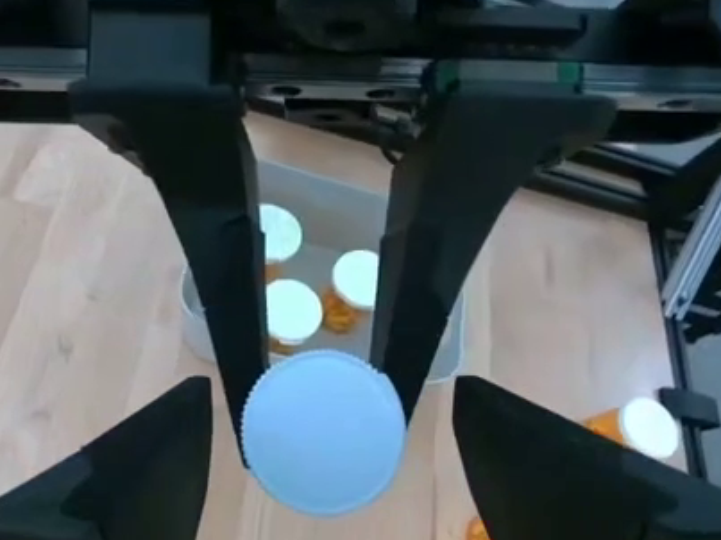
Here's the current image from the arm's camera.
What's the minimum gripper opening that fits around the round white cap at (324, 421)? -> 0.027 meters
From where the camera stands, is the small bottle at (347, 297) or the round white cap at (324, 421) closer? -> the round white cap
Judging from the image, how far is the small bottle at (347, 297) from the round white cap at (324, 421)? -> 0.314 meters
